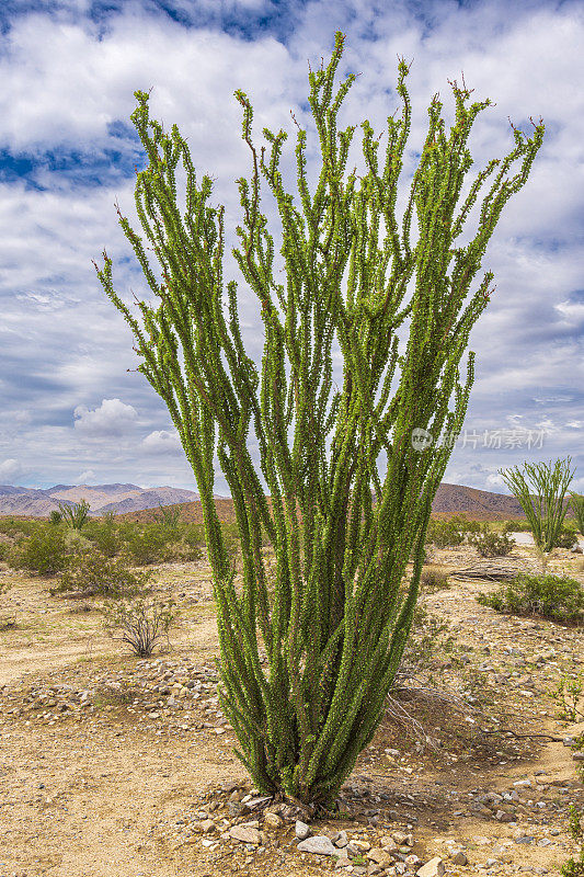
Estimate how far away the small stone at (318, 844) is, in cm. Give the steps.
Endpoints: (297, 845), (336, 851)
True size ≈ 20.8 cm
Apparent size = √((336 − 297)² + (851 − 845)²) = 39 px
Focal length ≈ 560 px
Depth = focal length × true size ÷ apparent size = 560 × 20.8 ÷ 39 = 298.7 cm
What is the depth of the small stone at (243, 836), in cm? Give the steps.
Endpoints: (229, 830), (262, 837)
True size ≈ 19.1 cm
Apparent size = √((262 − 229)² + (837 − 830)²) = 34 px
Depth = focal length × true size ÷ apparent size = 560 × 19.1 ÷ 34 = 314.6 cm
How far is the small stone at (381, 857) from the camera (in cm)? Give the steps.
Endpoints: (370, 850), (390, 864)
True size ≈ 12.7 cm
Apparent size = √((390 − 370)² + (864 − 850)²) = 24 px
Depth = focal length × true size ÷ apparent size = 560 × 12.7 ÷ 24 = 296.3 cm
